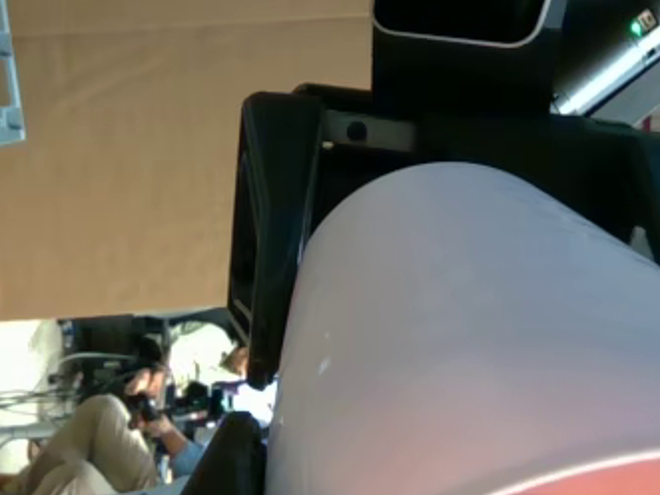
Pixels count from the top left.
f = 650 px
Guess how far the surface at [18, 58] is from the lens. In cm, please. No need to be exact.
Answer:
Roughly 82 cm.
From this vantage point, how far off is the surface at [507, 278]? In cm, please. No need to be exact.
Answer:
Its depth is about 9 cm.
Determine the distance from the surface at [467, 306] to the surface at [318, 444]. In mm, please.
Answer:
Around 25 mm.
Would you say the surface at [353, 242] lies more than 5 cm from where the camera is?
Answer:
Yes.
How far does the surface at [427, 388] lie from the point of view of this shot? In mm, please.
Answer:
That's 70 mm.
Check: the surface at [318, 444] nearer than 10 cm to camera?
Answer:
Yes.
